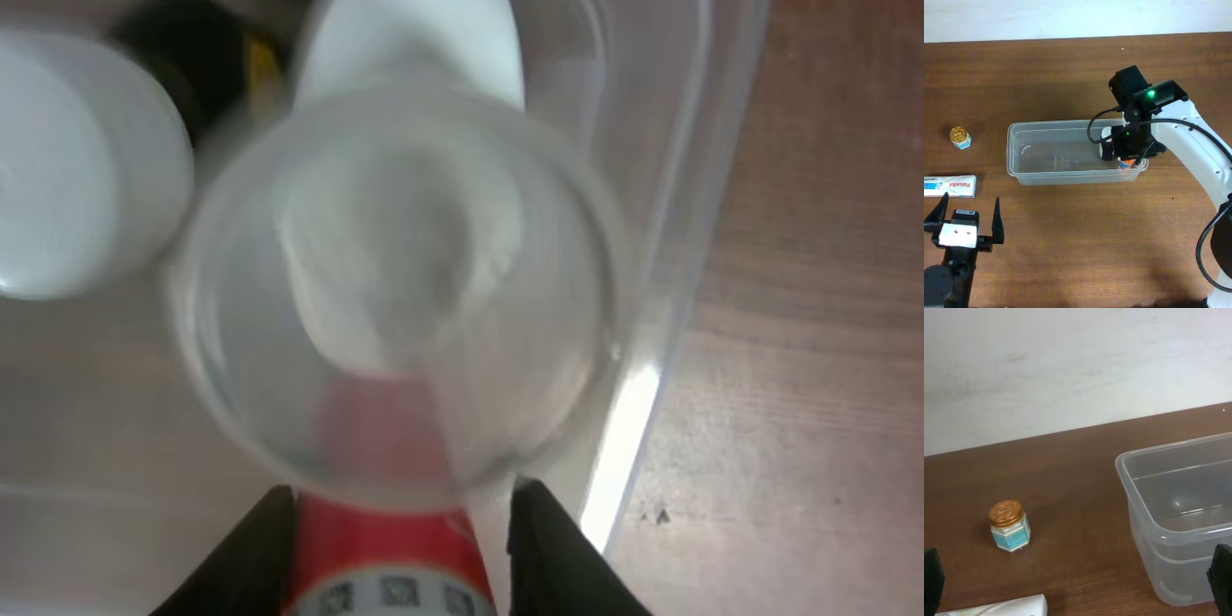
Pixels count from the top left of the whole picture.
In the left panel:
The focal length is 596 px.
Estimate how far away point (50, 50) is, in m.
0.062
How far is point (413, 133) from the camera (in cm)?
6.7
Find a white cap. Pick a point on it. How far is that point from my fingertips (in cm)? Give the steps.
Where the fingertips would meet: at (379, 517), depth ~ 9.5 cm
White cap: at (27, 161), depth ~ 6.5 cm
Forward = object depth - fingertip depth = 6.5 - 9.5 = -3.0 cm
Right of the fingertips ~ -3.9 cm
Down from the fingertips ~ -5.0 cm
Straight-line distance = sqrt(forward**2 + right**2 + down**2) = sqrt((-3.0)**2 + (-3.9)**2 + (-5.0)**2) = 7.0 cm
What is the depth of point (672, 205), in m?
0.179
